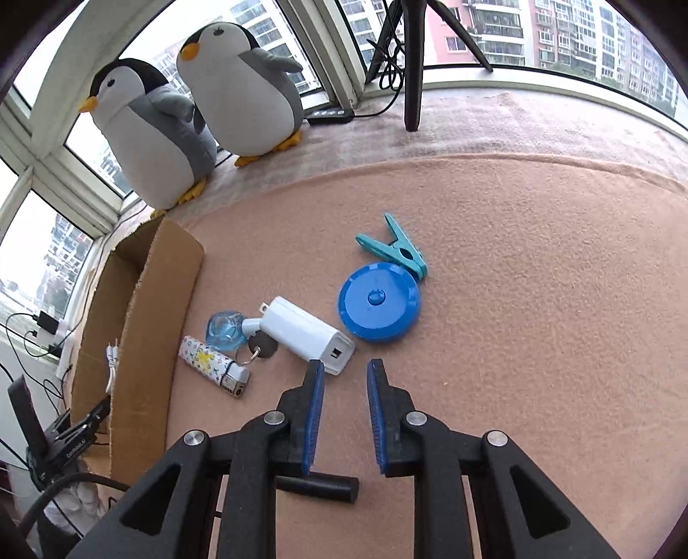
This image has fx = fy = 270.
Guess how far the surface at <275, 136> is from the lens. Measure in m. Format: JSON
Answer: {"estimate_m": 0.297}
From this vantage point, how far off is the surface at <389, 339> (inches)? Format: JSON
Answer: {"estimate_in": 5.9}
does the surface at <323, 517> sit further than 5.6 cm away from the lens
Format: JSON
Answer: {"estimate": true}
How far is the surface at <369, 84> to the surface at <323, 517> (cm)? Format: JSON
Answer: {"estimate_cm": 47.3}
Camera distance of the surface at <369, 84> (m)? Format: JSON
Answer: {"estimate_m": 0.309}
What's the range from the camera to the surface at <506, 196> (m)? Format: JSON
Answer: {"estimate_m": 0.174}
